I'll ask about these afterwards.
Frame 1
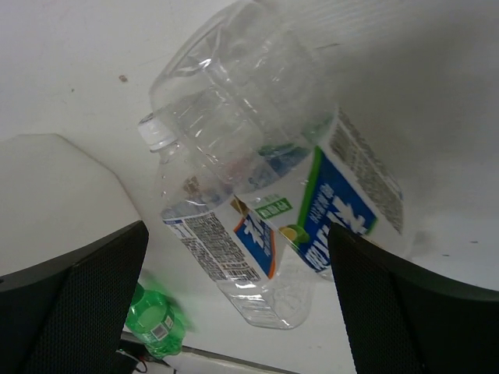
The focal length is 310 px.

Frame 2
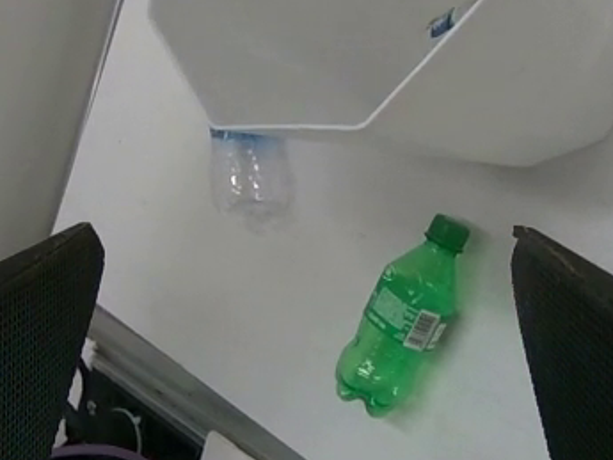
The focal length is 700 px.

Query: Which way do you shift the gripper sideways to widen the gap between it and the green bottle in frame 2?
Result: left
